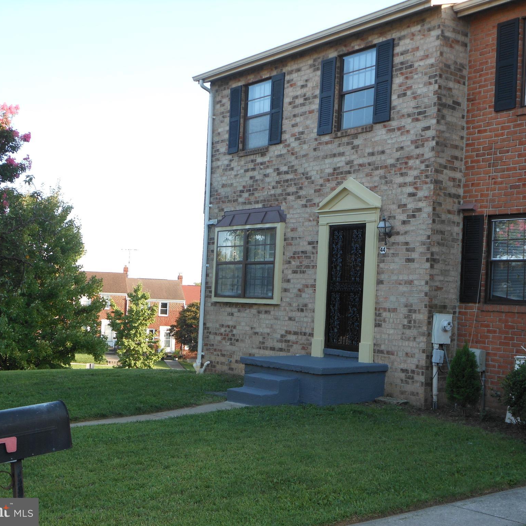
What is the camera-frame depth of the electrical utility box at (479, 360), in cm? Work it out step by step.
Edges: (475, 348), (484, 371)
Physical size across the line of sight ~ 35.4 cm
Size in pixels = sqrt((484 - 475)**2 + (371 - 348)**2) = 25 px
Focal length ~ 870 px
Distance from the camera = focal length * physical size / size in pixels = 870 * 35.4 / 25 = 1231.9 cm
